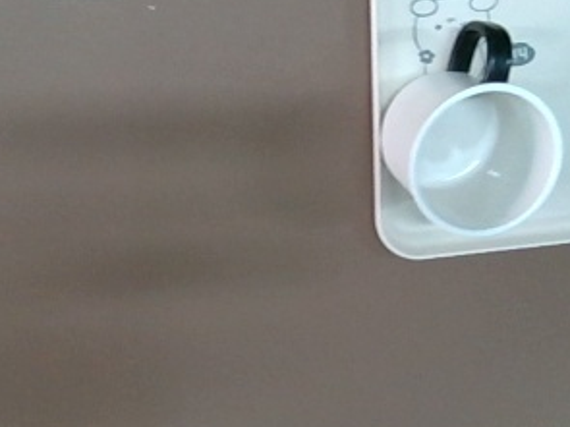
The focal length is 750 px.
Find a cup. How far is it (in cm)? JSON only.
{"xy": [472, 143], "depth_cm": 51.5}
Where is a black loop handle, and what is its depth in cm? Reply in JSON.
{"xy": [472, 33], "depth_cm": 47.3}
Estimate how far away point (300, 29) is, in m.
0.49
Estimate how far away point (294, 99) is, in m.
0.50
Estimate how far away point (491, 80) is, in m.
0.44
